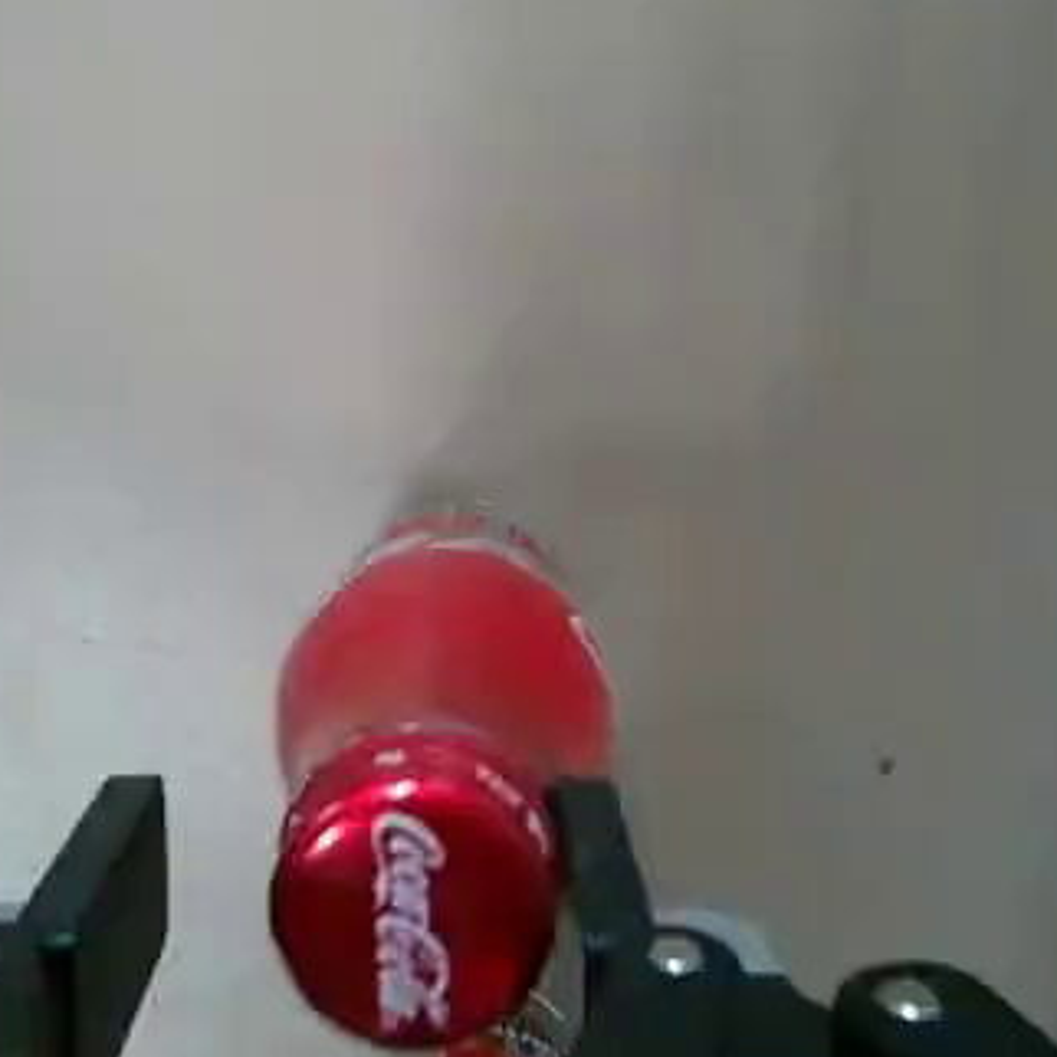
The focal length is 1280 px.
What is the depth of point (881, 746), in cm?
30.1
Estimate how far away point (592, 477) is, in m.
0.303
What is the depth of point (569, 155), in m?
0.302
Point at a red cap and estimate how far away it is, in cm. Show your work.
Location: (411, 884)
Endpoints: (413, 733), (413, 1045)
Span in the image = 1045 − 733 = 312 px
Actual span ≈ 3.1 cm
Depth = focal length × actual span / span in the image = 1280 × 3.1 / 312 = 12.7 cm
